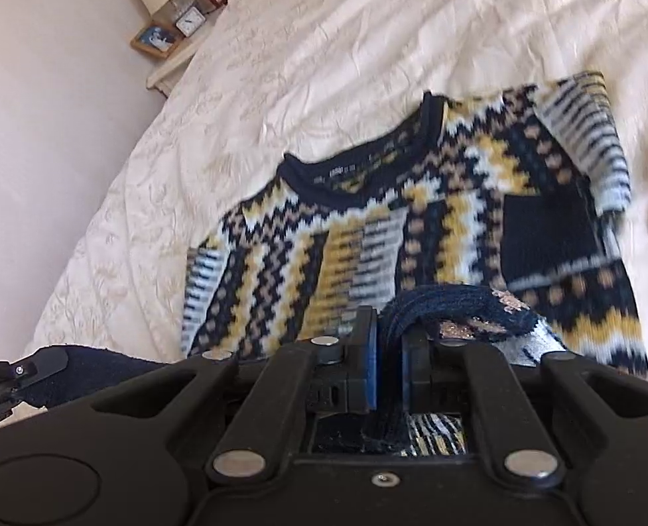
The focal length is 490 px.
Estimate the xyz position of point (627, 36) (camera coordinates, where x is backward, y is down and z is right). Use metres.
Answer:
(-0.310, -0.177, 0.239)

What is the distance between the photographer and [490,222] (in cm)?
31.8

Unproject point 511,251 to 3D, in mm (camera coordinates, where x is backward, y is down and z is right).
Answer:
(-296, -6, 117)

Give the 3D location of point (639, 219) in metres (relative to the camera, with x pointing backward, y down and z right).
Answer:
(-0.254, -0.022, 0.188)

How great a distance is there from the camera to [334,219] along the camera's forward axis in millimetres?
439

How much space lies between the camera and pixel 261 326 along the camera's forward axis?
0.422 meters

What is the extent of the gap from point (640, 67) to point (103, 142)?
171.8cm

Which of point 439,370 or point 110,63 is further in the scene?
point 110,63

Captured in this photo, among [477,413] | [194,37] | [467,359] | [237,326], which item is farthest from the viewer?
[194,37]

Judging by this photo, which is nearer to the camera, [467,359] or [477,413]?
[477,413]

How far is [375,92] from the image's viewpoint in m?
0.500

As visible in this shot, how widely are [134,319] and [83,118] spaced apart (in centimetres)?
130.3

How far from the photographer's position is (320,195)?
473mm

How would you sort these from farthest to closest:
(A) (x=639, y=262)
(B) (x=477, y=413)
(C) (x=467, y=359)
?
(A) (x=639, y=262)
(C) (x=467, y=359)
(B) (x=477, y=413)

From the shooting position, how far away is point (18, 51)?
1.339 meters

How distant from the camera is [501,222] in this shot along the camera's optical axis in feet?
1.024

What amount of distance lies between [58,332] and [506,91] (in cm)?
68.4

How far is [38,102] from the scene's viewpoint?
1419 millimetres

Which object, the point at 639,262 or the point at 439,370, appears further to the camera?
the point at 639,262

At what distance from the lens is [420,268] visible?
1.083 feet

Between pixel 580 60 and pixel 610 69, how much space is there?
1.45 inches

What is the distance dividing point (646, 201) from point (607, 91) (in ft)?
0.332

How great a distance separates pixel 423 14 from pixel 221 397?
1.879 ft
